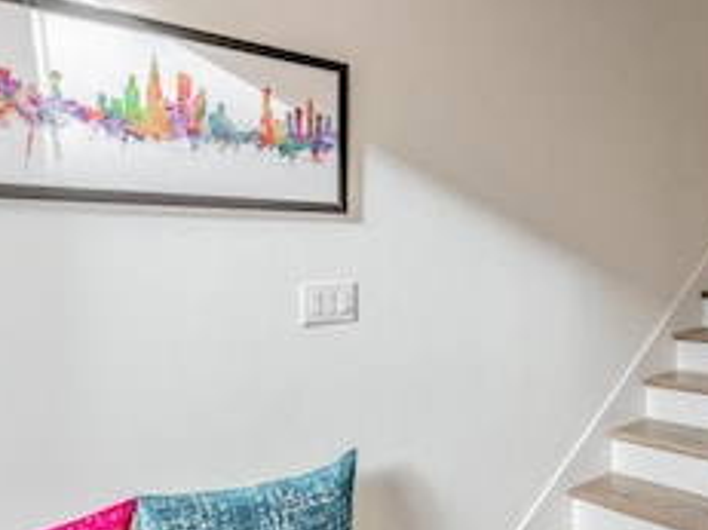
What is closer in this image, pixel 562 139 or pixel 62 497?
pixel 62 497

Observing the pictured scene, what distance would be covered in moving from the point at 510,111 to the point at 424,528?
57.1 inches

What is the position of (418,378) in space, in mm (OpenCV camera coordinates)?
(237, 367, 2392)

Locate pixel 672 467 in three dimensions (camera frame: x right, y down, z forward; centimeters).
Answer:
(121, 79, 253)

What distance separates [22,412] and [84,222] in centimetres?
43

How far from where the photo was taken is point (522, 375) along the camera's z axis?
260 cm

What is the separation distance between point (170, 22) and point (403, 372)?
3.79ft

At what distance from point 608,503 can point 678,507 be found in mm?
262

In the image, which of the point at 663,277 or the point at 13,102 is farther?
the point at 663,277

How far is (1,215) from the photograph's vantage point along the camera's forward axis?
187 cm

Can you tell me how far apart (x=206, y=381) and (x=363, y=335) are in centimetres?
45

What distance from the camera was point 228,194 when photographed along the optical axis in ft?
6.81

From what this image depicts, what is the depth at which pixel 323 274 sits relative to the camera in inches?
87.5

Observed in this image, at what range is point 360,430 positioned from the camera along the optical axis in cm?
229

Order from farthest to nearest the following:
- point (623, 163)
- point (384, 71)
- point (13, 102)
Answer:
point (623, 163) > point (384, 71) > point (13, 102)

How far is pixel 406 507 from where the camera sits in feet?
7.78

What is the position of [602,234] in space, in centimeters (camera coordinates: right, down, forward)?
(102, -13, 280)

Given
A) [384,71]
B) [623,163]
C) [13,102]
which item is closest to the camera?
[13,102]

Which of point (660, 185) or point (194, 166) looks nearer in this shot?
point (194, 166)

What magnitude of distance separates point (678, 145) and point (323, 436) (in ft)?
6.74

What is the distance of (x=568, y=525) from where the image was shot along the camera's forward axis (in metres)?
2.70

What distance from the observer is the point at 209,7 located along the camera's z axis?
205 cm

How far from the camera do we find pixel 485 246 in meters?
2.51
